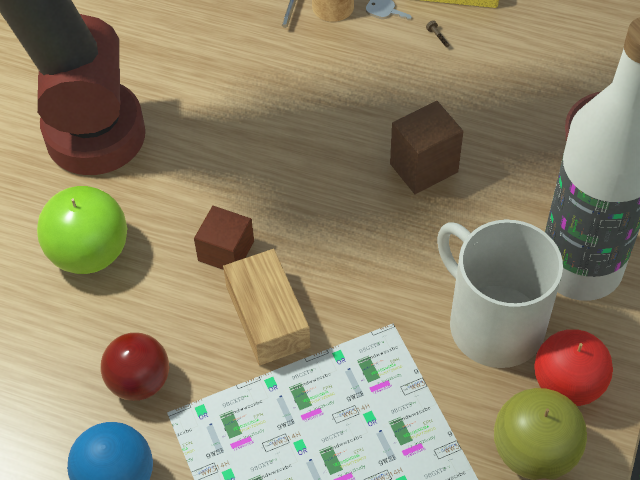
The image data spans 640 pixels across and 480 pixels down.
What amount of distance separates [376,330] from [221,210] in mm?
175

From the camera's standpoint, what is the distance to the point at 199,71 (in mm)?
1241

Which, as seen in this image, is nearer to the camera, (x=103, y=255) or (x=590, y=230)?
(x=590, y=230)

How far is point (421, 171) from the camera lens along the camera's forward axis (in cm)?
112.4

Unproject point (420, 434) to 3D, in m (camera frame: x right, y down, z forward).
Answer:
(0.083, 0.161, 1.016)

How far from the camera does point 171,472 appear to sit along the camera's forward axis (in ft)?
3.286

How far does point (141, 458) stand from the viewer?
3.126ft

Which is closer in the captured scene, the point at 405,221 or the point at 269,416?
the point at 269,416

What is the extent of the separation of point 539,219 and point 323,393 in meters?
0.266

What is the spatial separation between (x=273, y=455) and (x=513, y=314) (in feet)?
0.746

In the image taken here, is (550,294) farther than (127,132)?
No

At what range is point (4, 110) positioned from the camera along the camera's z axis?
47.90 inches

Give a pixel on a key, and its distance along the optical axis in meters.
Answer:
(384, 9), 1.278 meters

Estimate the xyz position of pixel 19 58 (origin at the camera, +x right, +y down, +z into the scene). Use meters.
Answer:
(-0.307, -0.185, 1.255)

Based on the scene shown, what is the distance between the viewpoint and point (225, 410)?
3.384 feet

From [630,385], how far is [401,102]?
362mm

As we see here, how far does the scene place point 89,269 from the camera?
1.077 meters

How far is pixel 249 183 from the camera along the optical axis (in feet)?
3.812
